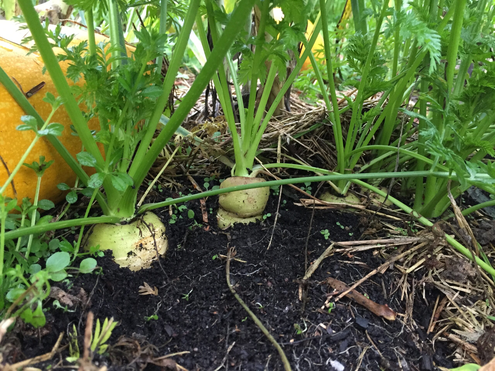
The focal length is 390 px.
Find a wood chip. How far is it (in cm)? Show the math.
Pixel: (363, 299)
Endpoints: (326, 279), (395, 318)
Apparent size = √((395 − 326)² + (318 − 279)²) = 79 px
Actual size ≈ 5.1 cm
Depth = focal length × actual size / apparent size = 390 × 5.1 / 79 = 25.2 cm
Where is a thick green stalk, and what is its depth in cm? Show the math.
Pixel: (295, 180)
Endpoints: (139, 208), (486, 178)
Apparent size = √((486 − 139)² + (208 − 178)²) = 348 px
Actual size ≈ 22.9 cm
Depth = focal length × actual size / apparent size = 390 × 22.9 / 348 = 25.7 cm
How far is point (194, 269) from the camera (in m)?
0.277
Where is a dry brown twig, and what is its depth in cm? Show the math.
Pixel: (379, 269)
Endpoints: (334, 300), (427, 242)
Apparent size = √((427 − 334)² + (300 − 242)²) = 110 px
Actual size ≈ 7.7 cm
Depth = focal length × actual size / apparent size = 390 × 7.7 / 110 = 27.3 cm
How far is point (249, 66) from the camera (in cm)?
27.7
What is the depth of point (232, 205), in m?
0.307
